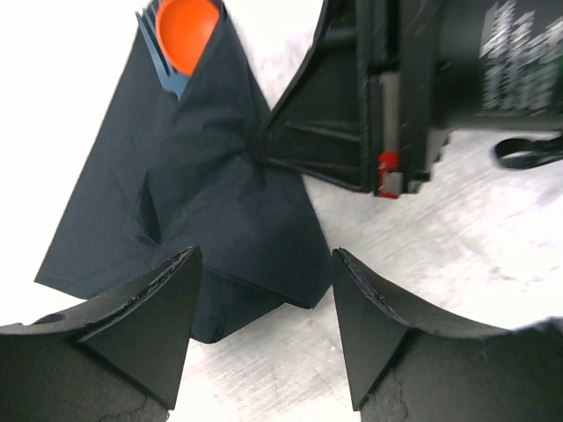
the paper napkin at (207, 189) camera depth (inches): 8
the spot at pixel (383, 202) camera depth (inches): 8
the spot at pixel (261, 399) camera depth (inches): 8
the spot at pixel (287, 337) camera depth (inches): 8
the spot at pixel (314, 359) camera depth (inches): 8
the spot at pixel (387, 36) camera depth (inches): 5
